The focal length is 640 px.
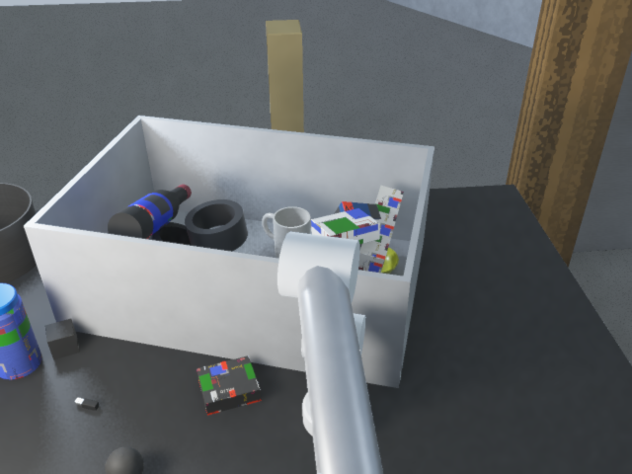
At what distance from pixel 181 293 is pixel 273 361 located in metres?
0.19

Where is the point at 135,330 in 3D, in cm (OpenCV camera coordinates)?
(-30.4, 15.7, 108.3)

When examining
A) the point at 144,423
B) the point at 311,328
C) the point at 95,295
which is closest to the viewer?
the point at 311,328

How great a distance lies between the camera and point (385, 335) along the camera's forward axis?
0.96 m

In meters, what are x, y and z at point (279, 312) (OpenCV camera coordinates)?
(-0.055, 0.115, 0.979)

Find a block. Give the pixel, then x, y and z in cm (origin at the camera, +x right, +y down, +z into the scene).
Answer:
(62, 339), at (-41.5, 16.7, 105.2)

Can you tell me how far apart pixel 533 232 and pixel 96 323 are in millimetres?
886

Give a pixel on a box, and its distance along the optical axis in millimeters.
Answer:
(379, 246), 1108 millimeters

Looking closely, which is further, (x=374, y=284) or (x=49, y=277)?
(x=49, y=277)

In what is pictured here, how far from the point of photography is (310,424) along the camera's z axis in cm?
92.9

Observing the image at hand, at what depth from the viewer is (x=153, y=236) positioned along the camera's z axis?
3.628 feet

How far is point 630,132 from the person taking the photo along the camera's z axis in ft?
6.95

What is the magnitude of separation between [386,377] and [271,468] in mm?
229

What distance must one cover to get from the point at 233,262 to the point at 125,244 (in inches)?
6.73

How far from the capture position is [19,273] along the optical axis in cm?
123.7

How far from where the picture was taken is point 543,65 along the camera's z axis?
5.477ft

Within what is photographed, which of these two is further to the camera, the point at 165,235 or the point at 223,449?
the point at 165,235

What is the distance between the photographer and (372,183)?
4.149 feet

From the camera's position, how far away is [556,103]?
1.72 meters
